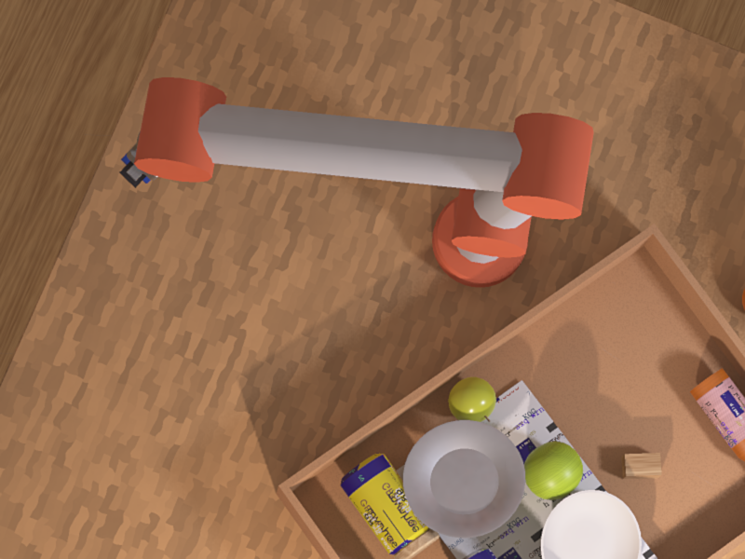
Operator: Let me know whether the jar at pixel (386,507) is farther from the camera than 8 ft. Answer yes or no.
Robot: Yes
Operator: Let me know whether the block at pixel (641,466) is farther from the camera than 20 ft. Answer yes or no.
Robot: No
Operator: Let me know whether the plate at pixel (464,479) is farther from the camera than 6 ft. Answer yes or no.
Robot: Yes
